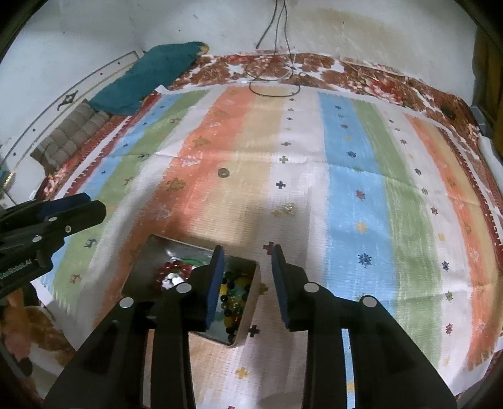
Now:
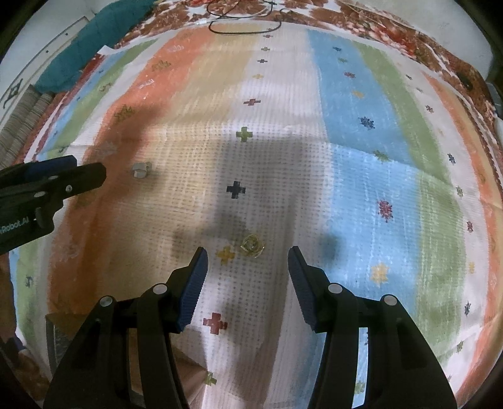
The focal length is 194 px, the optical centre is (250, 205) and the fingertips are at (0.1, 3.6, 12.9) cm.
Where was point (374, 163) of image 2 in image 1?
[353, 172]
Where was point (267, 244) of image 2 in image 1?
[297, 209]
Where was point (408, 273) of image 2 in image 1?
[381, 230]
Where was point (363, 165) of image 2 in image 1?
[346, 173]
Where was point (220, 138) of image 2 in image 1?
[271, 161]
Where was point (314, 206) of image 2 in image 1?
[321, 192]
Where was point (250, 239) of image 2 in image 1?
[289, 206]
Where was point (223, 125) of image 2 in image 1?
[272, 154]
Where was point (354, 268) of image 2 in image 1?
[344, 221]
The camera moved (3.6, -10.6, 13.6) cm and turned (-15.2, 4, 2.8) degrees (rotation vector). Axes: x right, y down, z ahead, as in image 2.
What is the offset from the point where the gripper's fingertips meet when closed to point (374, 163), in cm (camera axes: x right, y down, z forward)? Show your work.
Same point in image 1: (353, 172)
Lens distortion: noticeable, but triangulation still works here
Without the rotation = (353, 172) rotated by (15.2, -4, -2.8) degrees = (341, 112)
Parallax in y = 112 - 163 = -51 px
Pixels from centre = 112 - 205 = -93 px
Depth = (focal length * move down - pixels from centre * move ahead) / parallax = (194 * (-10.6) - (-93) * 13.6) / (-51) = (-2056.4 - (-1264.8)) / (-51) = -791.6 / (-51) = 15.5 cm
Right of the camera ≈ 11.8 cm
Down from the camera ≈ -4.1 cm
From the fingertips = (right, down, depth) - fingertips = (11.8, -4.1, 15.5) - (0.1, 3.6, 12.9) = (11.7, -7.7, 2.6) cm
Would closing now pinch that exact spot? no
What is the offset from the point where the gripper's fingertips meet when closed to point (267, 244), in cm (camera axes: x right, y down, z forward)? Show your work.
Same point in image 1: (297, 209)
Lens distortion: small
Without the rotation = (297, 209) rotated by (15.2, -4, -2.8) degrees = (283, 155)
Parallax in y = 155 - 244 = -89 px
Pixels from centre = 155 - 205 = -50 px
Depth = (focal length * move down - pixels from centre * move ahead) / parallax = (194 * (-10.6) - (-50) * 13.6) / (-89) = (-2056.4 - (-680)) / (-89) = -1376.4 / (-89) = 15.5 cm
Right of the camera = (x - centre x) * depth / focal length = (267 - 250) * 15.5 / 194 = 1.4 cm
Down from the camera = (y - centre y) * depth / focal length = (244 - 205) * 15.5 / 194 = 3.1 cm
From the fingertips = (right, down, depth) - fingertips = (1.4, 3.1, 15.5) - (0.1, 3.6, 12.9) = (1.3, -0.5, 2.6) cm
Would closing now pinch that exact spot? no
